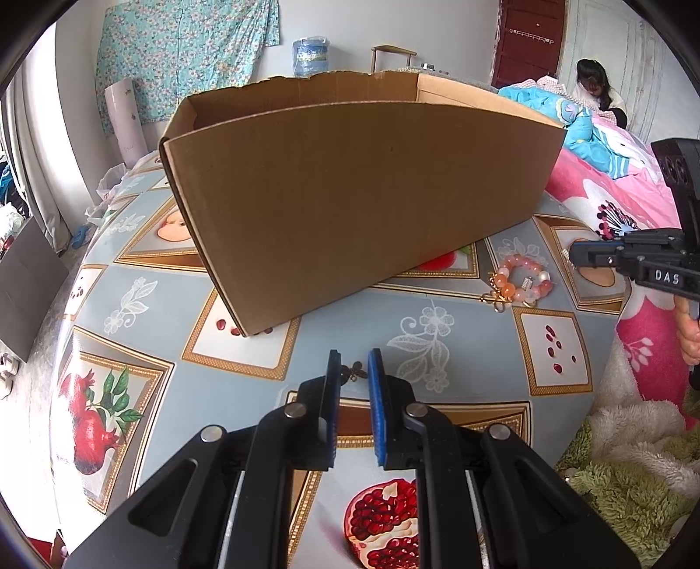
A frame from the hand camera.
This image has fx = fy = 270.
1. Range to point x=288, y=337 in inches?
5.9
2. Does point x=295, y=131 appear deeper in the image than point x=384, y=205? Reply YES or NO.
NO
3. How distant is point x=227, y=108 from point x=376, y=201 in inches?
8.7
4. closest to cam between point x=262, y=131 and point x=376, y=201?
point x=262, y=131
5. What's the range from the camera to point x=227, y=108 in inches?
8.1
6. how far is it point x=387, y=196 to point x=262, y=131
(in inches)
2.6
